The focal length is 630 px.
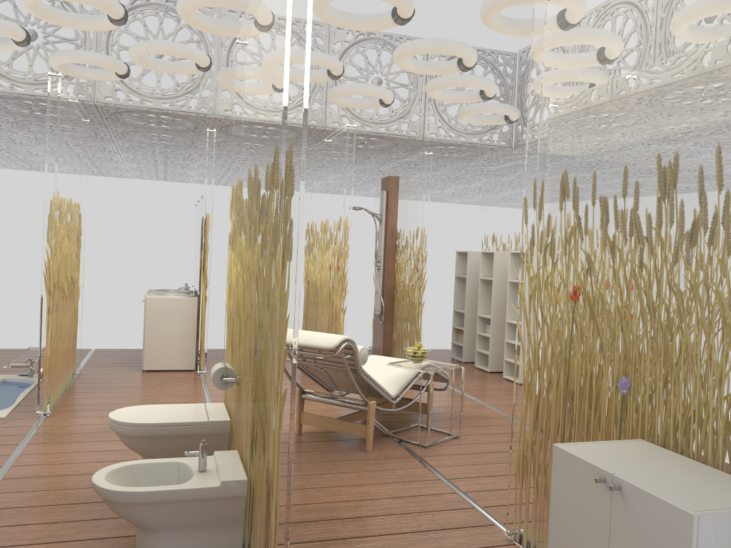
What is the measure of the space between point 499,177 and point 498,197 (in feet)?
0.86

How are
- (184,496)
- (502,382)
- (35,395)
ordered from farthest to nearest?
1. (502,382)
2. (35,395)
3. (184,496)

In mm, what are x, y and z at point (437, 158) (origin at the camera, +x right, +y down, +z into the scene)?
(1028, -1653, 9075)

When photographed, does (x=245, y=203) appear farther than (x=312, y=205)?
No

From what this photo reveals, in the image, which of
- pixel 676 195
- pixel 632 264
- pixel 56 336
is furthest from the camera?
pixel 56 336

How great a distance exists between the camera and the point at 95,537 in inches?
112

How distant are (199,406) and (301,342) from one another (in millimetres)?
792

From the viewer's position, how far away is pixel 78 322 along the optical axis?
20.4ft

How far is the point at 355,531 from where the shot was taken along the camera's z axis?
304 centimetres

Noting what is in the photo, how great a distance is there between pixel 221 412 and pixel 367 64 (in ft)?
17.1

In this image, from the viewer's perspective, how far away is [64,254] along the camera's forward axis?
5234 mm

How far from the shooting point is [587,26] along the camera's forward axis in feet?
8.51

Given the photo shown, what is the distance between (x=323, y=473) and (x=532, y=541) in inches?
56.0

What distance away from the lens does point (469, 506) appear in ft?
11.2

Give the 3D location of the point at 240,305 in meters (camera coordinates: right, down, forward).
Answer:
(-0.61, 0.15, 3.12)

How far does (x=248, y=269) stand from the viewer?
2.90m

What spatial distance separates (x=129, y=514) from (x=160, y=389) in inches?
139

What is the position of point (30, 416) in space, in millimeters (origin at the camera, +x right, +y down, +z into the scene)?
(-2544, 1081, 4805)

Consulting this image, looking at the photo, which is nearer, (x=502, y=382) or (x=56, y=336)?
(x=56, y=336)

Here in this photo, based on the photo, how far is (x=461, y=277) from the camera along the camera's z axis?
8.64 meters

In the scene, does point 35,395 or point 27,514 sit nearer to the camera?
point 27,514

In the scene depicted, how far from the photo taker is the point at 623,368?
231 cm

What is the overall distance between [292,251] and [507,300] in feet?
17.7
